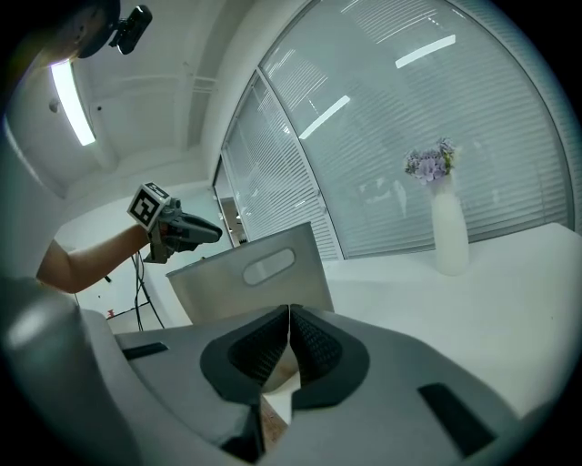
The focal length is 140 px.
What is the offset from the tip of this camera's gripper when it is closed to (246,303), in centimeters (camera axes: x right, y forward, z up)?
(-4.6, 4.5, -2.9)

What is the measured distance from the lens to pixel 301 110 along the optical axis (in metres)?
0.613

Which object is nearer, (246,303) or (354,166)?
(246,303)

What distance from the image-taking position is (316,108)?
55.0 centimetres

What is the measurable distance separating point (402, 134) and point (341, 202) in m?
0.387

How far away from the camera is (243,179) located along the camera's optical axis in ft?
4.369

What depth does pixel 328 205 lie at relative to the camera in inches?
26.97

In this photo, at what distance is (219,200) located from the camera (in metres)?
2.348

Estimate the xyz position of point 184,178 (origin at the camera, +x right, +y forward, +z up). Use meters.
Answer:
(-1.989, 2.072, 1.054)

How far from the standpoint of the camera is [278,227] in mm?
1063

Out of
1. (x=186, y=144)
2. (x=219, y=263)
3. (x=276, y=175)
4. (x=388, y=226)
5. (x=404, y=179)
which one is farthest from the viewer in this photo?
(x=186, y=144)

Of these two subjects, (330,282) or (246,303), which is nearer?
(246,303)

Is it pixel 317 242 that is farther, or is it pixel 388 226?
pixel 317 242

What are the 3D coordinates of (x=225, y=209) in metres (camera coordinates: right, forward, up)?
(-1.209, 2.352, 0.470)

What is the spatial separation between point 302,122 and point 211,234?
0.764 meters

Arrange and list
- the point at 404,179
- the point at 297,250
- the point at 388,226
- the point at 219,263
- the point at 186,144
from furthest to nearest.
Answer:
the point at 186,144, the point at 388,226, the point at 404,179, the point at 297,250, the point at 219,263

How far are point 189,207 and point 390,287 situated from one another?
2.731m

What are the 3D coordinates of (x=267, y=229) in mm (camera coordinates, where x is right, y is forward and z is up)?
(-208, 1205, 50)

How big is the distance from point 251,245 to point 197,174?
2.985m

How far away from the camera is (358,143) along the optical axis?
48.3 cm

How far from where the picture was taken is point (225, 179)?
6.899 feet

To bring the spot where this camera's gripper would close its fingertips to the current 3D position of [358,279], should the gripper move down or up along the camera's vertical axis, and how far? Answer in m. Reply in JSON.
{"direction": "down", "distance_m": 0.102}

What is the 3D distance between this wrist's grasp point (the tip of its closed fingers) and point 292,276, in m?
0.088

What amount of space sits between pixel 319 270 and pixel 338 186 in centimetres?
51.6

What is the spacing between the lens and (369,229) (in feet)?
1.854

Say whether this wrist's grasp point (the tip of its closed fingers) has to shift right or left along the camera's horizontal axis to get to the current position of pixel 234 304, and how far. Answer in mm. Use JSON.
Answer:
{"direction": "left", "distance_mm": 59}

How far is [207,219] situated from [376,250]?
8.100ft
